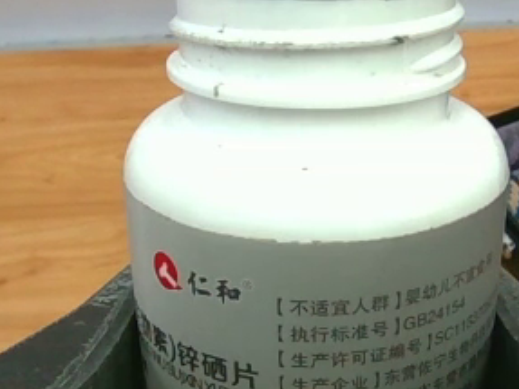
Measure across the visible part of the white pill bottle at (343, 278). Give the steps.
Physical size ≈ 4.4 cm
Edges: (134, 278), (498, 278)
Apparent size = 498 - 134 = 364 px
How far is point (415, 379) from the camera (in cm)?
9.2
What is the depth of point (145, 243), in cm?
9.1
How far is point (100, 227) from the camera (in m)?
0.58
